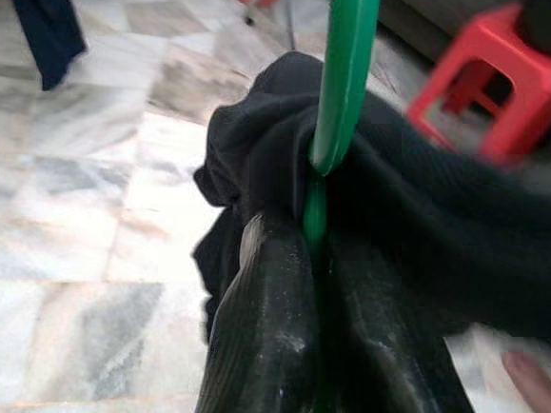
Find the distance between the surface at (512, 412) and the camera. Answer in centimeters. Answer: Approximately 88.1 cm.
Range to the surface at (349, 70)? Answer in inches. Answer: Approximately 2.4 in.
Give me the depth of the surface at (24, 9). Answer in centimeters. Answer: Approximately 94.0 cm.
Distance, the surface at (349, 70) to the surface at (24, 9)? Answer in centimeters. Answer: Approximately 117.6 cm.
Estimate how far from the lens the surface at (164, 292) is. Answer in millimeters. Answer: Approximately 897 mm.
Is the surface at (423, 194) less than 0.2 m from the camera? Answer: Yes.
